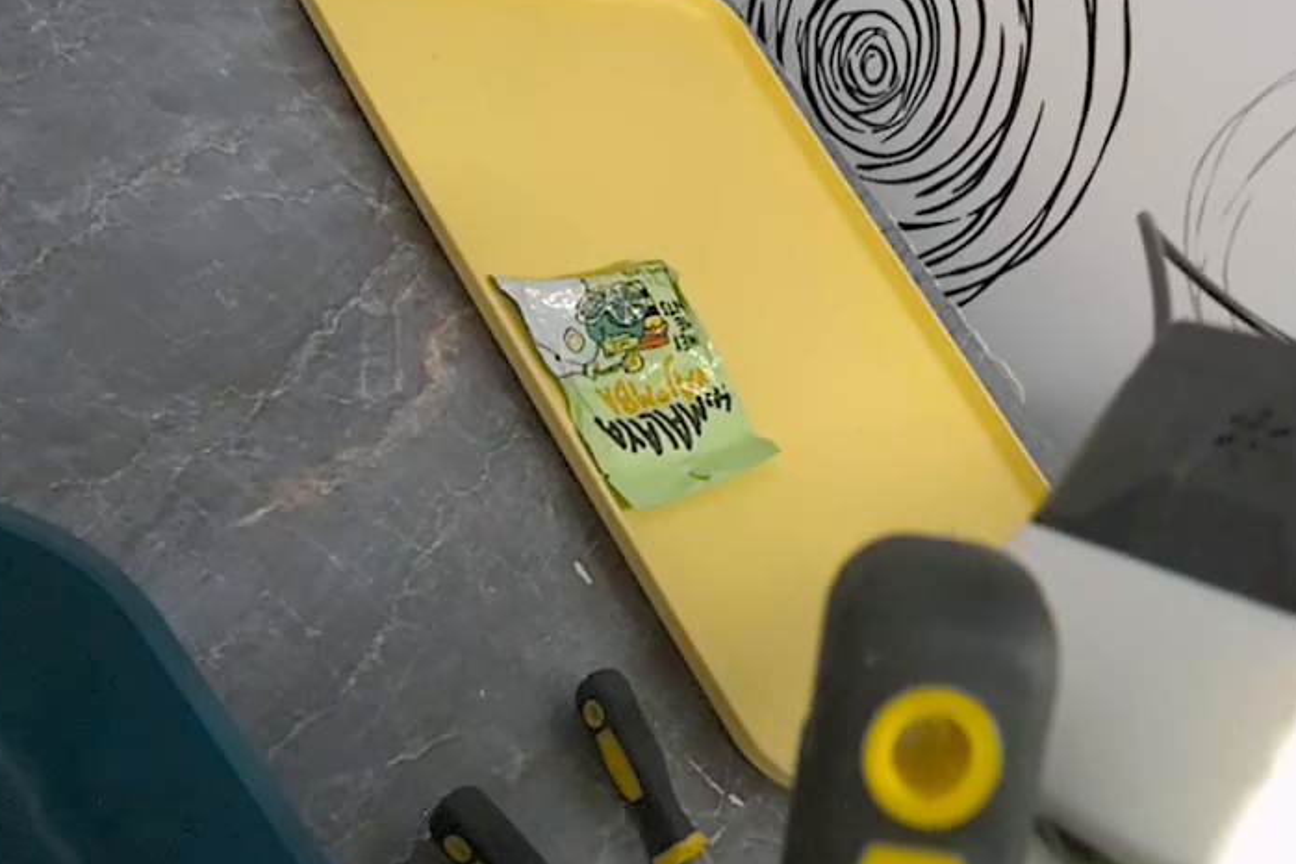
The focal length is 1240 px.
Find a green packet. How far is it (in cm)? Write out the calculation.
Pixel: (649, 377)
Opposite edges: (589, 276), (705, 492)
Span in pixels = √((705 − 589)² + (492 − 276)²) = 245 px
Real span ≈ 9.3 cm
Distance = focal length × real span / span in pixels = 1240 × 9.3 / 245 = 47.1 cm
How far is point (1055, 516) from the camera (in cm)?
10.2
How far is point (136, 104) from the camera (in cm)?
41.5
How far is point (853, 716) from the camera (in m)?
0.082
